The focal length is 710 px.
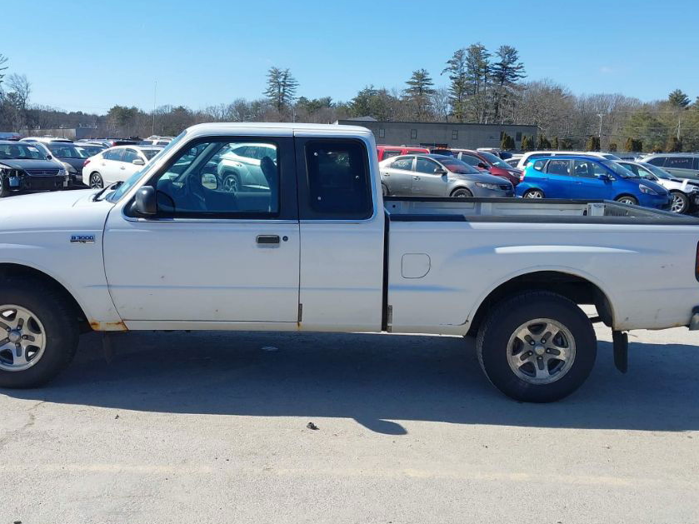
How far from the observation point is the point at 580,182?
20009 millimetres

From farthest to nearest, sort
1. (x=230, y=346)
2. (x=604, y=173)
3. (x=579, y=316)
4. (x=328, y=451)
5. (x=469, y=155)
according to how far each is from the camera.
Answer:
(x=469, y=155)
(x=604, y=173)
(x=230, y=346)
(x=579, y=316)
(x=328, y=451)

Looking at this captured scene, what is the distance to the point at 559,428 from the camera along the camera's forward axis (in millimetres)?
4985

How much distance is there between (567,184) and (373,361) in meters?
15.3

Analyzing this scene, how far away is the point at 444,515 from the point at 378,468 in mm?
598

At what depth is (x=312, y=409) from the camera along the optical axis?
512cm

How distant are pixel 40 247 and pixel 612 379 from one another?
15.5 feet

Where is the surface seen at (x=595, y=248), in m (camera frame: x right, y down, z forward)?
(1.78, -0.10, 5.22)

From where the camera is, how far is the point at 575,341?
5.26 m

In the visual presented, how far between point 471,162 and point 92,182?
1469 cm

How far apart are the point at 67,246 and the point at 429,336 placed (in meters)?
3.71

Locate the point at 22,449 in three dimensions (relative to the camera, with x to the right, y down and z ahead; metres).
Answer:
(-2.00, 1.14, 4.28)

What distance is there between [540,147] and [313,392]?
66.1 meters

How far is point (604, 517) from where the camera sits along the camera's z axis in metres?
3.80

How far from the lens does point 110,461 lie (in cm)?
417

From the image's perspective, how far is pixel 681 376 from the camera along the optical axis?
6266 mm

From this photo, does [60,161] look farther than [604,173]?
Yes

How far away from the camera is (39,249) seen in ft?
16.5

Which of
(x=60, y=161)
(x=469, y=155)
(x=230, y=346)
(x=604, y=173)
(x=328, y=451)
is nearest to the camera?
(x=328, y=451)

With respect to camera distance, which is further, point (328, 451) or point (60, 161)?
point (60, 161)

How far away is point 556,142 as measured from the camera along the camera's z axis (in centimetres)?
7047

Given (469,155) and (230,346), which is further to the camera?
(469,155)

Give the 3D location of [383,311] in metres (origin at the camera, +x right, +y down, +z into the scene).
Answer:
(0.25, 0.37, 5.25)
